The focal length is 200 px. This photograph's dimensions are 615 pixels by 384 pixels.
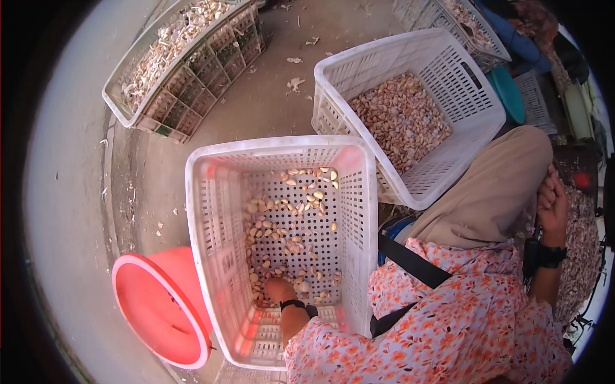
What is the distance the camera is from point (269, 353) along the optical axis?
1.349 feet

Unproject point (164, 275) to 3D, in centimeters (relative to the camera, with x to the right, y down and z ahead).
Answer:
(-34.9, 16.4, 31.5)

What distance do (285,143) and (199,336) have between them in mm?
466

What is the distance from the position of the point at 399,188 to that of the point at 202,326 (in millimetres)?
515

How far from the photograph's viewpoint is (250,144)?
322 millimetres

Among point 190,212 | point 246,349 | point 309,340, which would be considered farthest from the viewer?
point 246,349

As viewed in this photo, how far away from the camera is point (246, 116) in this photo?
0.618 metres

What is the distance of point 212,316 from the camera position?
0.336m

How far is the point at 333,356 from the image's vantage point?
0.656 ft

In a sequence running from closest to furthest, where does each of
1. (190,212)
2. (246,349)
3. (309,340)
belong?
(309,340), (190,212), (246,349)

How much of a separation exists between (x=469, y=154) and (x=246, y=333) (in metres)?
0.801

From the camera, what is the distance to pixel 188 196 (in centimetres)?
31.7

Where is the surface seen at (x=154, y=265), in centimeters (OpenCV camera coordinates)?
(-38.7, 14.8, 31.8)

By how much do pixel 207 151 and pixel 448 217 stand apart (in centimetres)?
44.6

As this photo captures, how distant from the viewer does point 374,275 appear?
0.337 m

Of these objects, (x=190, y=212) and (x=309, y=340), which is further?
(x=190, y=212)

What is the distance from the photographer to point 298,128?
63.2 centimetres

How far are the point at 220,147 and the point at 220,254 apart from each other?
9.90 inches

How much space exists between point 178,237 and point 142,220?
0.800 ft

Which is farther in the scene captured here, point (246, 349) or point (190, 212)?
point (246, 349)

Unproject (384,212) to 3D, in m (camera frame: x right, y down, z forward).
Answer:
(0.224, 0.033, 0.667)

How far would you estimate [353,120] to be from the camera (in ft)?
1.087

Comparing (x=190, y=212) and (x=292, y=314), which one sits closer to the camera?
(x=190, y=212)
